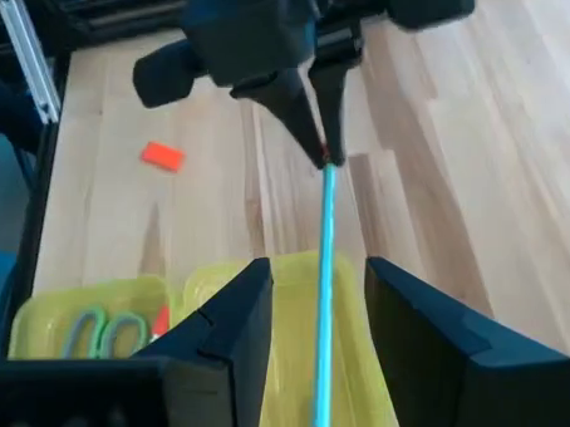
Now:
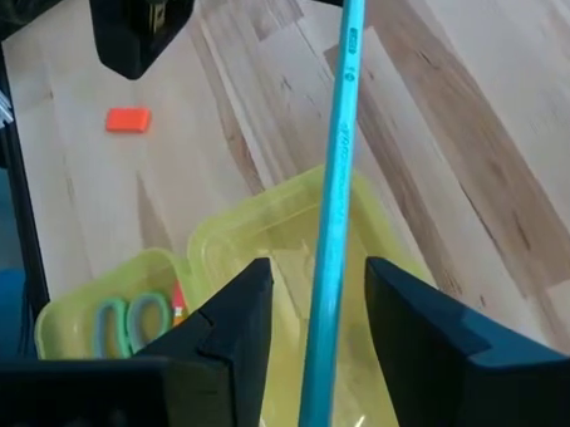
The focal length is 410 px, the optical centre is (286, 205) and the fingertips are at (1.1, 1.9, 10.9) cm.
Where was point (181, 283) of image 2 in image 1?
[170, 311]
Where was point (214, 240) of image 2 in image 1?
[209, 283]
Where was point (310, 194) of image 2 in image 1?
[305, 271]
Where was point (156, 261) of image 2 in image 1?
[149, 287]
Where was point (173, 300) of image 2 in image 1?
[154, 327]
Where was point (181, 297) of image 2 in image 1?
[166, 324]
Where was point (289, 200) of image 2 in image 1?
[284, 270]
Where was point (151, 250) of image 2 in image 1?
[149, 275]
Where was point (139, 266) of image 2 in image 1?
[131, 287]
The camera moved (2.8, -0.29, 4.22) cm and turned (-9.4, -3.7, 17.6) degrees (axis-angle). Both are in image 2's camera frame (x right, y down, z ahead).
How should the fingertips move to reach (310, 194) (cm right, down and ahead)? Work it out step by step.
Match in image 1: (305, 271)
Lens distortion: small
Corrected for the turn = (305, 271) rotated by (9.4, 3.7, -17.6) degrees = (340, 192)
Disparity in x = 340 - 310 = 30 px
Pixels from centre = 340 - 286 = 54 px
Depth = (focal length * move right - pixels from centre * move ahead) / disparity = (410 * 2.8 - 54 * 4.22) / 30 = (1148 - 227.88) / 30 = 920.12 / 30 = 30.7 cm
Right of the camera = (x - centre x) * depth / focal length = (310 - 286) * 30.7 / 410 = 1.8 cm
Down from the camera = (y - centre y) * depth / focal length = (194 - 205) * 30.7 / 410 = -0.8 cm
Offset = (right, down, depth) - fingertips = (1.8, -0.8, 30.7) - (1.1, 1.9, 10.9) = (0.7, -2.7, 19.8) cm
Is that point where the fingertips would close? no
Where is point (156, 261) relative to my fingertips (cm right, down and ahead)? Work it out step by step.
Match in image 1: (149, 287)
Lens distortion: small
Corrected for the turn = (149, 287) rotated by (9.4, 3.7, -17.6) degrees = (200, 251)
Disparity in x = 200 - 156 = 44 px
Pixels from centre = 200 - 286 = -86 px
Depth = (focal length * move right - pixels from centre * move ahead) / disparity = (410 * 2.8 - (-86) * 4.22) / 44 = (1148 - (-362.92)) / 44 = 1510.92 / 44 = 34.3 cm
Right of the camera ≈ -11.0 cm
Down from the camera ≈ 4.8 cm
Offset = (right, down, depth) - fingertips = (-11.0, 4.8, 34.3) - (1.1, 1.9, 10.9) = (-12.1, 2.9, 23.4) cm
Is that point where the fingertips would close? no
